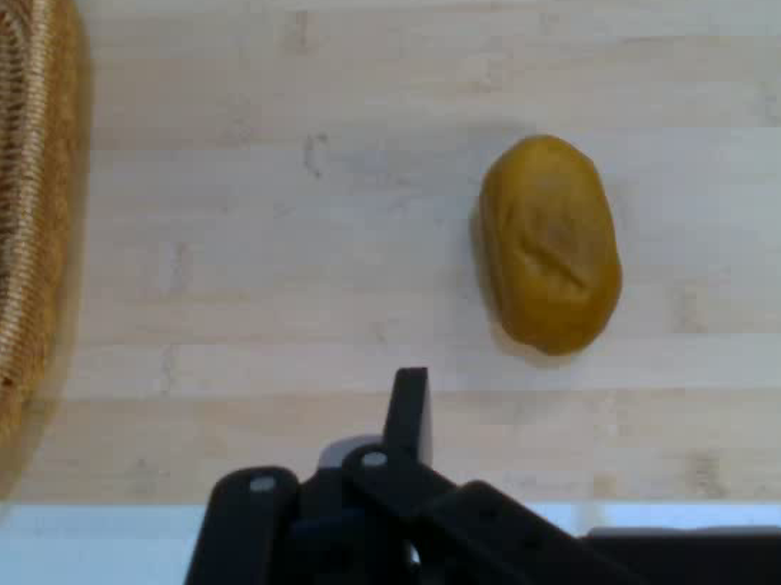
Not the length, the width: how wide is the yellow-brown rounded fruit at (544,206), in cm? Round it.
roughly 5cm
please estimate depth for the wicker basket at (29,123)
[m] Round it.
roughly 0.37m
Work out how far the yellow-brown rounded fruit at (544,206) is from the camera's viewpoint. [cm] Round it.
roughly 35cm
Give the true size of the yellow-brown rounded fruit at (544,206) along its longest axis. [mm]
roughly 91mm
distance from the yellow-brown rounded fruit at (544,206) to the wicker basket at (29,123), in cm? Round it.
roughly 22cm
